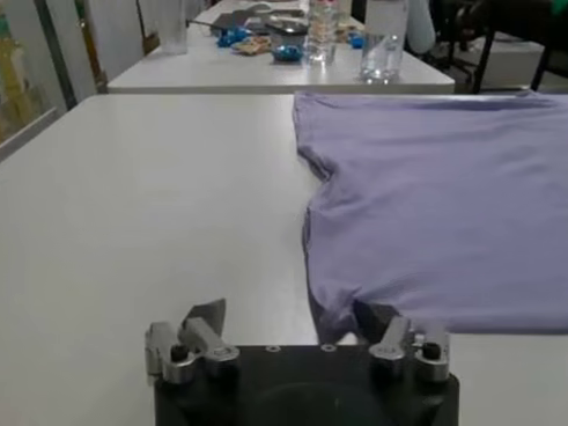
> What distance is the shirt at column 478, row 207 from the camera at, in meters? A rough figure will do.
~0.32 m.
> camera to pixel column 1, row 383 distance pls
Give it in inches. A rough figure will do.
~7 in.
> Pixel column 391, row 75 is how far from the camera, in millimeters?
~669 mm.
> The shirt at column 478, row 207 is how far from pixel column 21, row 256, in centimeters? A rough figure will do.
~36 cm.
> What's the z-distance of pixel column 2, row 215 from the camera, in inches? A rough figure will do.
~12 in.
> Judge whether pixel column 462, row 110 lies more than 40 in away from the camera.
No.
